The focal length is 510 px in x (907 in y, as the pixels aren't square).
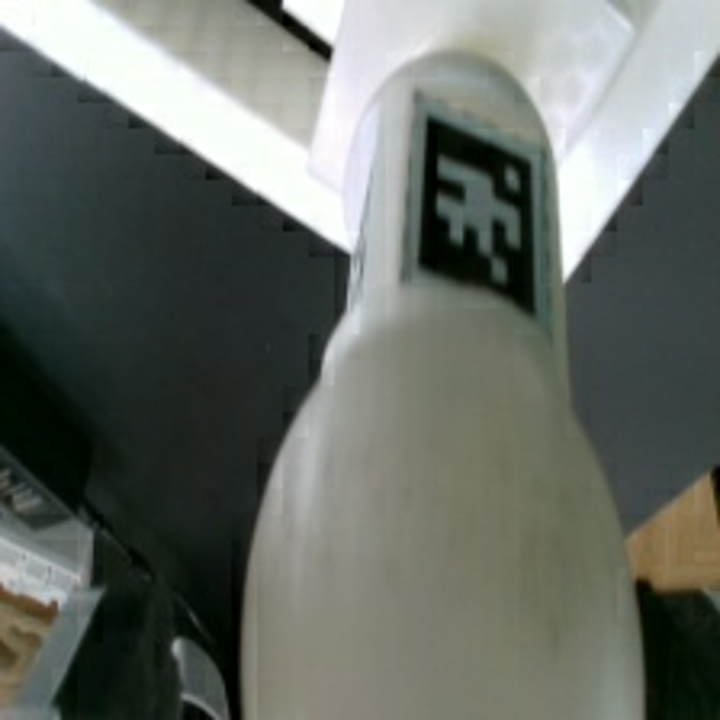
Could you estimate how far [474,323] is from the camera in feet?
0.26

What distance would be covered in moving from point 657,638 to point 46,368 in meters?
0.34

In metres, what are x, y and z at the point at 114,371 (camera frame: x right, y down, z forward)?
(-0.153, 0.006, 0.310)

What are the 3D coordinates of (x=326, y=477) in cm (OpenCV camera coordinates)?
(-0.5, 1.0, 7.1)

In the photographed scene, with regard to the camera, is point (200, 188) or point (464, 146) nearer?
point (464, 146)

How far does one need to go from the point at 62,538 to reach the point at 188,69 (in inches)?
12.16

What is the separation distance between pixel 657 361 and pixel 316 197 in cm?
17.0

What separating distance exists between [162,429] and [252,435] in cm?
6.2

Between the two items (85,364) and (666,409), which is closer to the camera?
(666,409)

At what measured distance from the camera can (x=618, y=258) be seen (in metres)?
0.21

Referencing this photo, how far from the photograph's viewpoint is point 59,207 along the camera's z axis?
0.25 m

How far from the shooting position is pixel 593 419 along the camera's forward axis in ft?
0.88

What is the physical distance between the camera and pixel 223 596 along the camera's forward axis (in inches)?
18.03

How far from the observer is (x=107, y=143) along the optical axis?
0.736 ft

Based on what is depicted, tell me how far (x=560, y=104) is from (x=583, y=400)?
167mm

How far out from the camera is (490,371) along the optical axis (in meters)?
0.07

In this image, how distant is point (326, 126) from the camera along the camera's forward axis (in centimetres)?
13.0

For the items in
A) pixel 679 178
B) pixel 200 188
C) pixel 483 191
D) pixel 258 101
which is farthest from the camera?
pixel 200 188

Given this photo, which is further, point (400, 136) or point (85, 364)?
point (85, 364)

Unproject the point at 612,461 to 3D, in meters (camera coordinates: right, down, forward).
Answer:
(0.138, 0.034, 0.284)

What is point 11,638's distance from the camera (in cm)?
64.5

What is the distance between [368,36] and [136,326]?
0.21 m

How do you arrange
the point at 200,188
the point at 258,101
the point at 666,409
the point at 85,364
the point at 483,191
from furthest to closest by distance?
the point at 85,364
the point at 666,409
the point at 200,188
the point at 258,101
the point at 483,191
